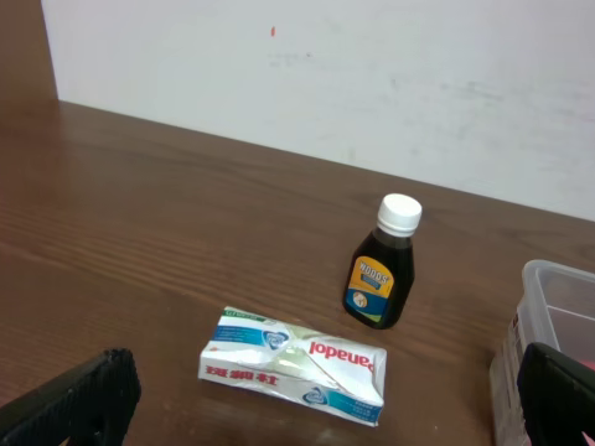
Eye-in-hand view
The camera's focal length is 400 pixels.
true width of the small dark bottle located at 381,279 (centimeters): 4.6
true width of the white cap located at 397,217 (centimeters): 3.0
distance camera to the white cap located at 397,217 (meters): 0.289
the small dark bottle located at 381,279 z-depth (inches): 12.4
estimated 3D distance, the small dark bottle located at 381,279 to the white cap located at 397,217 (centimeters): 5.5
